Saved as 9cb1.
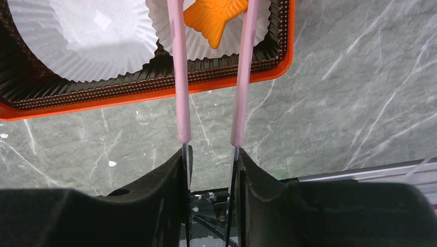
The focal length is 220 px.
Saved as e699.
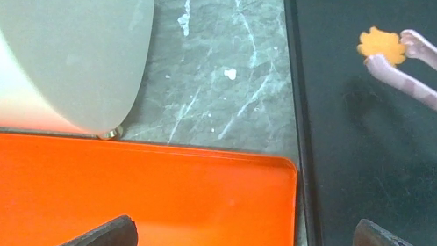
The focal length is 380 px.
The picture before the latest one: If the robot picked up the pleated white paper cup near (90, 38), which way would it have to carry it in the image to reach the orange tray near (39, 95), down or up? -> Down
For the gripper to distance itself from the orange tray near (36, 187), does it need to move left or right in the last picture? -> Right
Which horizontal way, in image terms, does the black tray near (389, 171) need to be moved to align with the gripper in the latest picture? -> Left
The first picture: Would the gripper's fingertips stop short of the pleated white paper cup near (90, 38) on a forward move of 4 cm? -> Yes
